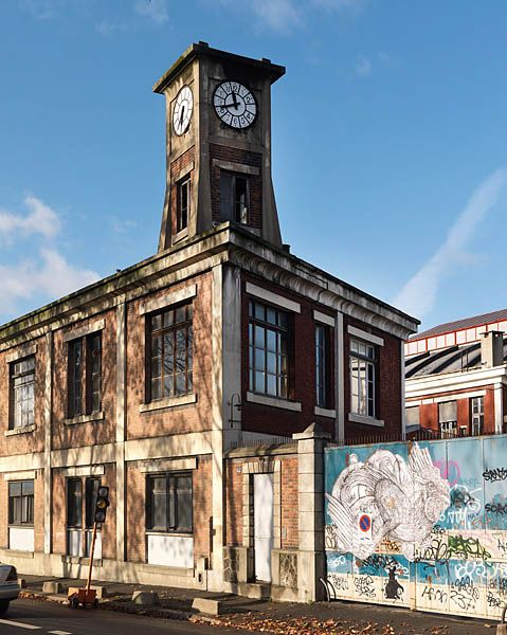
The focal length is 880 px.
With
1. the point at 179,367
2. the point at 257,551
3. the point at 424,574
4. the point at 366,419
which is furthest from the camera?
the point at 366,419

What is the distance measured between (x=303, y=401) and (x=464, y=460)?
8.81 metres

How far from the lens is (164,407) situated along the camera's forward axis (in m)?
23.1

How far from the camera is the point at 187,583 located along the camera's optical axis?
21234 millimetres

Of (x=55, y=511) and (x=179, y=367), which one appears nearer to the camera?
(x=179, y=367)

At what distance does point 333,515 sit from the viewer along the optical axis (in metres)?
18.0

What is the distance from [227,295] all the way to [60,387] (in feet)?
31.5

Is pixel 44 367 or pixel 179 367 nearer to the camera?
pixel 179 367

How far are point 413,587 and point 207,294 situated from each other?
9.00m

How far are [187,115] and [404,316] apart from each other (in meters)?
9.90

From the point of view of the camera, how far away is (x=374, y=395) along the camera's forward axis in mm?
28344

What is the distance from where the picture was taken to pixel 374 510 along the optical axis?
17219 millimetres

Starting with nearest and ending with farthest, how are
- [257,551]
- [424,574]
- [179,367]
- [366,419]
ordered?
[424,574], [257,551], [179,367], [366,419]

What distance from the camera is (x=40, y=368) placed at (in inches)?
1190

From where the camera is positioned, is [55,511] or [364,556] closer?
[364,556]

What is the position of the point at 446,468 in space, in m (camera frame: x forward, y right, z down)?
(15.88, 3.49, 2.73)

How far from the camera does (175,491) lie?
22.6m

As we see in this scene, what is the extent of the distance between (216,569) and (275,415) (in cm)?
434

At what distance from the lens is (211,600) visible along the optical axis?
17.4m

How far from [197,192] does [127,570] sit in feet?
35.0

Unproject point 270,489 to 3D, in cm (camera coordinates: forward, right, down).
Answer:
(1947, 38, 382)

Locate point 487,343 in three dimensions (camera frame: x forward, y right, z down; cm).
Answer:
(4666, 1244, 138)

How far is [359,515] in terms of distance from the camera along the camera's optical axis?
17.5m
